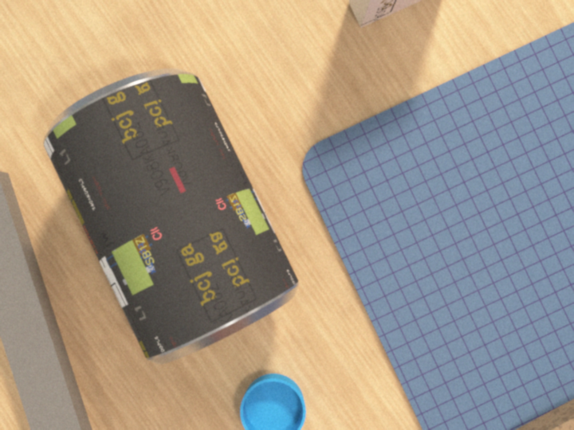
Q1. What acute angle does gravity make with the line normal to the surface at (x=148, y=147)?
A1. 14 deg

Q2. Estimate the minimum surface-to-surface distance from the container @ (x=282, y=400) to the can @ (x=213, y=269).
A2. 3.1 cm

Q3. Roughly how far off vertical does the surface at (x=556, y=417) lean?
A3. 0 deg

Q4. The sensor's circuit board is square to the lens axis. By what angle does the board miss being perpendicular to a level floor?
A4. 88 deg

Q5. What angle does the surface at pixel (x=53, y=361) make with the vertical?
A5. 90 deg

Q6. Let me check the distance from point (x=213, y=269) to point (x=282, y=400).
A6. 10.0 cm

